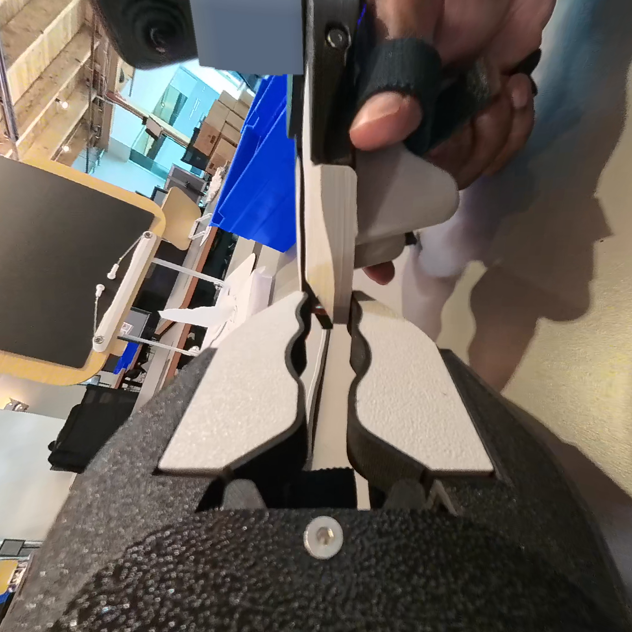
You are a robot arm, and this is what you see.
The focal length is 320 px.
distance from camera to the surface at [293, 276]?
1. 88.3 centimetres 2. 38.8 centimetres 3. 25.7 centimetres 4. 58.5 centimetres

2. 38.8 centimetres

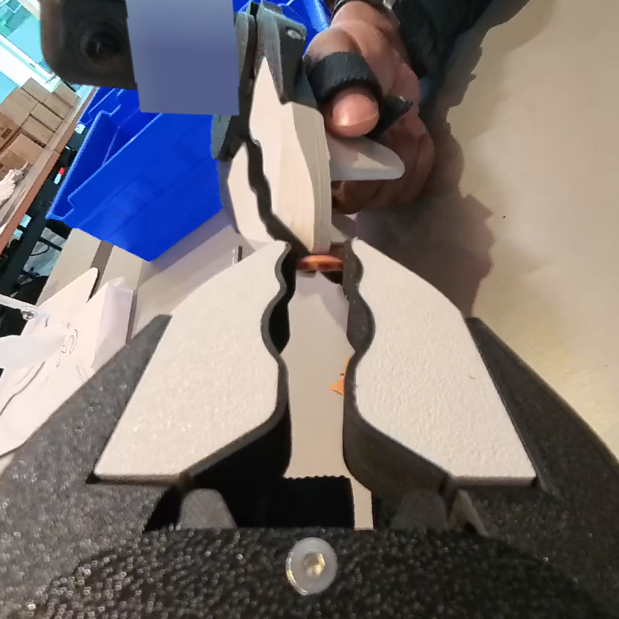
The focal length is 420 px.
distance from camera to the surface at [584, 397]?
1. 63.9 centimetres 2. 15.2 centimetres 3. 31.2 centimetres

2. 15.2 centimetres

